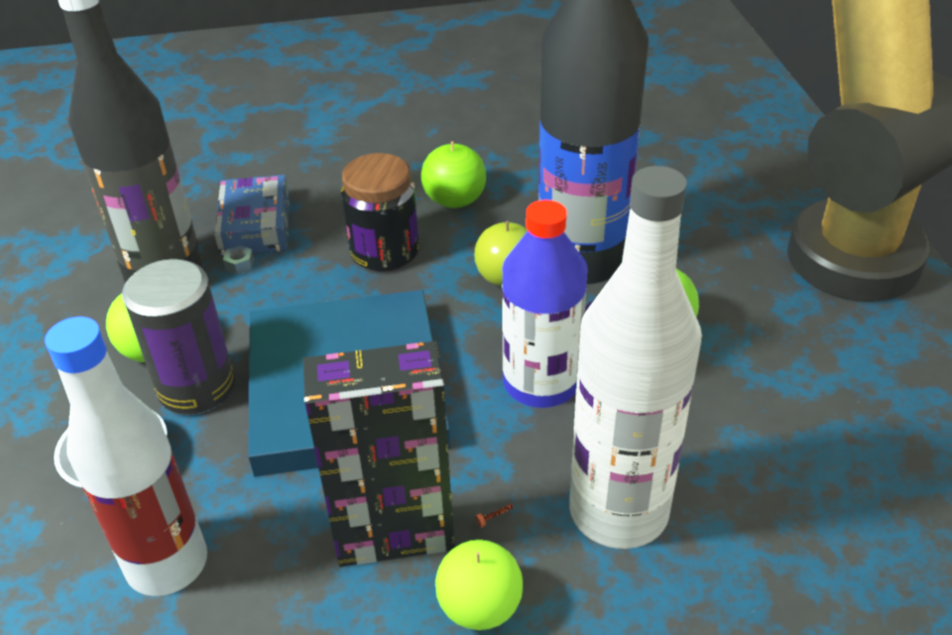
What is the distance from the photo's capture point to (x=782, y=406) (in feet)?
2.719

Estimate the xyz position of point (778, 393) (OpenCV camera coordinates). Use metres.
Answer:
(0.257, 0.064, 0.839)

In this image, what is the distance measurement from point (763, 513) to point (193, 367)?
460mm

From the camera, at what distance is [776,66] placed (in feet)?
4.079

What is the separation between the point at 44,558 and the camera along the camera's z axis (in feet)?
2.416

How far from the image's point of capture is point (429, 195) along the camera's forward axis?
102.5 centimetres

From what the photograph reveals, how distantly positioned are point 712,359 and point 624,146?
20.2 centimetres

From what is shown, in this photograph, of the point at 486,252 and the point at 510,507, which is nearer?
the point at 510,507

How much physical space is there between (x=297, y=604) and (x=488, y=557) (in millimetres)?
146

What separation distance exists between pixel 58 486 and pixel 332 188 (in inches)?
17.17

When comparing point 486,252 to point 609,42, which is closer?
point 609,42

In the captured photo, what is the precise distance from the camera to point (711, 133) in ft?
3.726

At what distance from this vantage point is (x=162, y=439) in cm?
63.9

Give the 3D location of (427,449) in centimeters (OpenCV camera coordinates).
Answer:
(-3.2, 8.7, 65.0)

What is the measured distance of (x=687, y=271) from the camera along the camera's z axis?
95.9 centimetres

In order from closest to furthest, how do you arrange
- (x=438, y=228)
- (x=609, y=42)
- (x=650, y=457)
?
(x=650, y=457)
(x=609, y=42)
(x=438, y=228)

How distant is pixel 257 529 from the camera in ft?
2.463
